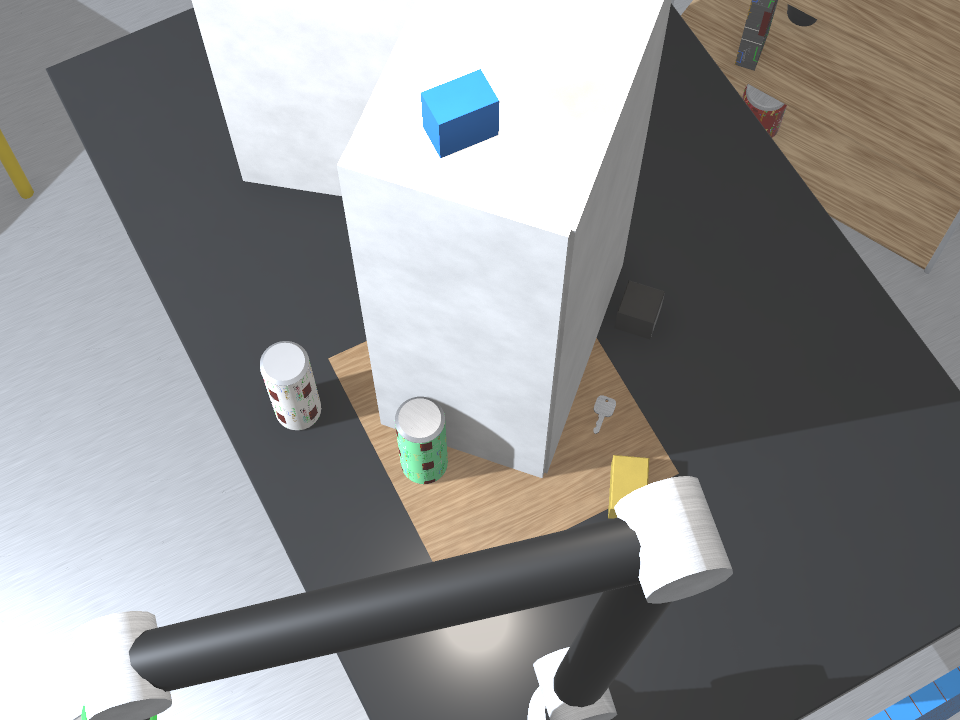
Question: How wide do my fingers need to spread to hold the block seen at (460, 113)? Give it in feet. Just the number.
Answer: 0.2

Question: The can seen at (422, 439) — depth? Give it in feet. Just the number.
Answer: 4.9

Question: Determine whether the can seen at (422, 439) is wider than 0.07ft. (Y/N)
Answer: Y

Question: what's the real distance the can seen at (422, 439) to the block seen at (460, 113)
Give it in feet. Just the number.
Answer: 1.5

